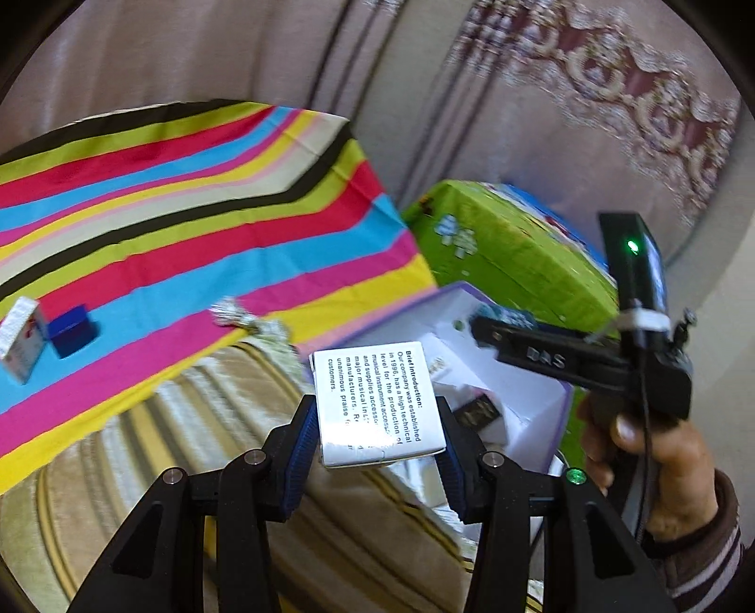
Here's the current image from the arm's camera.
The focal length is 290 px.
Please check if the small white box @ (376, 399)'s width goes beyond 0.76 inches. Write 1 for yes and 0 for no.
Answer: 1
